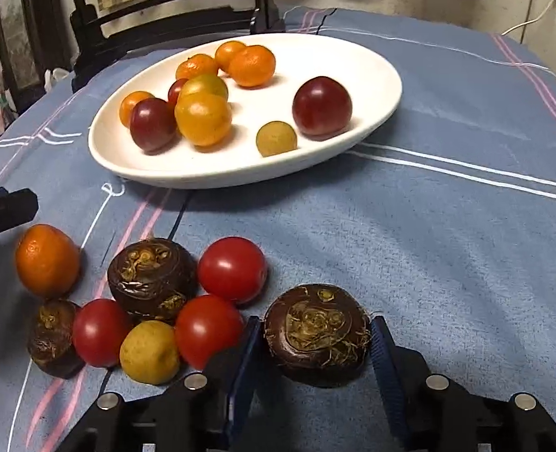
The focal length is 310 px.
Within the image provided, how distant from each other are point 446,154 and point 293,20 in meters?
0.402

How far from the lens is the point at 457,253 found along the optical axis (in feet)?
0.454

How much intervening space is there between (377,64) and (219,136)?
0.153 meters

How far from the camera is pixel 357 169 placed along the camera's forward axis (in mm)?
185

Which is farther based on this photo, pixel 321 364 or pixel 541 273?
pixel 541 273

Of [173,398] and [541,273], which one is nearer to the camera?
[173,398]

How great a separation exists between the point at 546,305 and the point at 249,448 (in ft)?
0.520

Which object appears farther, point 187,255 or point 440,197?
point 440,197

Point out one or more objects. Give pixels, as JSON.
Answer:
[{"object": "water chestnut", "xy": [317, 332]}]

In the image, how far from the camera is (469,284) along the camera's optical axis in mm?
126

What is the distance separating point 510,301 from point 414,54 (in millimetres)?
339

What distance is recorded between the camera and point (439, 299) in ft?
0.408

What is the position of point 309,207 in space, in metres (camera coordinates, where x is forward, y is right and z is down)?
(0.169, 0.017, -0.010)

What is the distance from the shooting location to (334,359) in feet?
0.326

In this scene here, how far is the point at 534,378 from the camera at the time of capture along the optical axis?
0.289ft

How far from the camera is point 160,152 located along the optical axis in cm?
21.4

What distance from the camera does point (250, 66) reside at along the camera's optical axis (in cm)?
24.6

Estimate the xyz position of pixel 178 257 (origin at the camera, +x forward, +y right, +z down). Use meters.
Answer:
(0.135, -0.046, 0.014)
